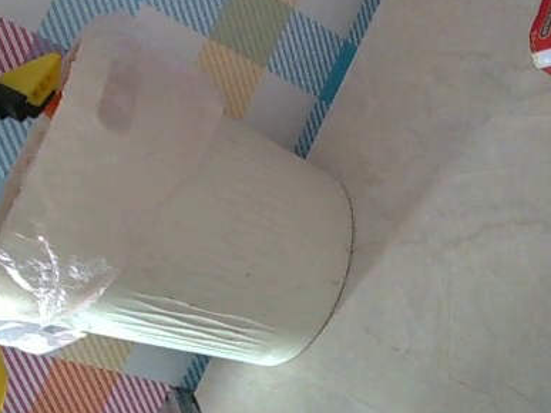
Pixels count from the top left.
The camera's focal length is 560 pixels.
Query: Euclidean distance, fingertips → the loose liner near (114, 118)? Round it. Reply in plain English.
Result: It measures 36 cm.
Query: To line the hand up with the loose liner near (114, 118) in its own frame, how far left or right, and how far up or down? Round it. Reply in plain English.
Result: Shift 12 cm to the left and 10 cm down.
